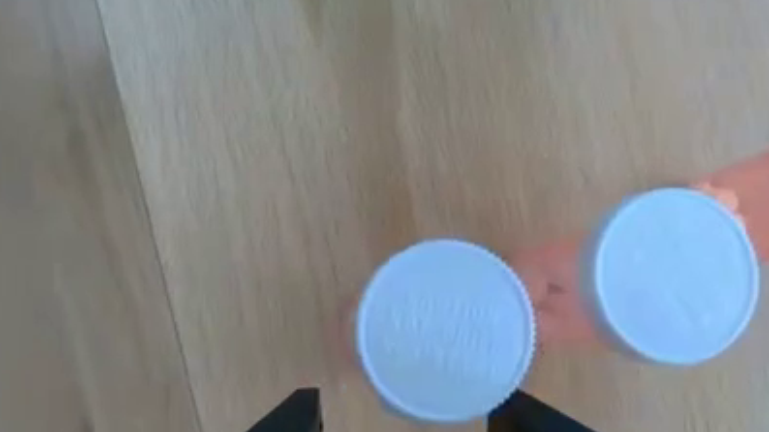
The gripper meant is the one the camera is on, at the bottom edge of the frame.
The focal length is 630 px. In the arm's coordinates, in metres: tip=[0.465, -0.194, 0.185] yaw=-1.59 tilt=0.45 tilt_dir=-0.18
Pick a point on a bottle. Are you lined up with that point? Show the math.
Bottle: at (645, 291)
Going straight down, the gripper lands at: (416, 411)
Error right in the picture ≈ 0.031 m
Error up in the picture ≈ 0.020 m
Picture right, in the arm's axes = (cos(yaw), sin(yaw)) = (cos(-1.59), sin(-1.59)) = (-0.019, -1.000)
Picture up, in the arm's axes = (-sin(yaw), cos(yaw)) = (1.000, -0.019)
Move = error right · picture right + error up · picture up = 0.031 · (-0.019, -1.000) + 0.020 · (1.000, -0.019) = (0.019, -0.031) m
Goal = tip + move = (0.465, -0.194) + (0.019, -0.031) = (0.484, -0.225) m
Length of the move = √(0.019² + (-0.031)²) = 0.036 m
Lined up (within 0.02 m)? 0.036 ≥ 0.02, so no
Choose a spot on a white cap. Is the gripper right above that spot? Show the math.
White cap: at (444, 316)
Going straight down, the gripper lands at: (416, 411)
Error right in the picture ≈ 0.001 m
Error up in the picture ≈ 0.015 m
Picture right, in the arm's axes = (cos(yaw), sin(yaw)) = (cos(-1.59), sin(-1.59)) = (-0.019, -1.000)
Picture up, in the arm's axes = (-sin(yaw), cos(yaw)) = (1.000, -0.019)
Move = error right · picture right + error up · picture up = 0.001 · (-0.019, -1.000) + 0.015 · (1.000, -0.019) = (0.015, -0.001) m
Goal = tip + move = (0.465, -0.194) + (0.015, -0.001) = (0.480, -0.195) m
Length of the move = √(0.015² + (-0.001)²) = 0.015 m
Lined up (within 0.02 m)? 0.015 < 0.02, so yes
